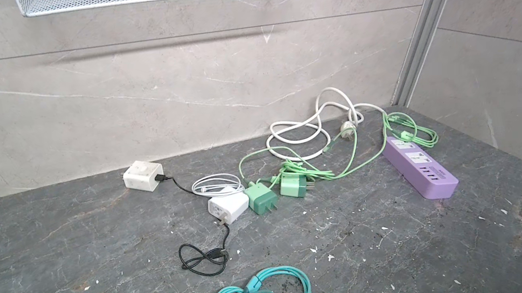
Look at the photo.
**Checking: how far is the white charger near <226, 207> from my camera right now? Round it. Answer in a sentence.**
The camera is separated from the white charger near <226, 207> by 43 centimeters.

**the depth at the purple power strip near <428, 176>? Round it. Answer in a sentence.**
Seen from the camera, the purple power strip near <428, 176> lies at a depth of 47 centimeters.

**how wide the purple power strip near <428, 176> is? Round it. Answer in a sentence.**
The purple power strip near <428, 176> is approximately 6 centimeters in width.

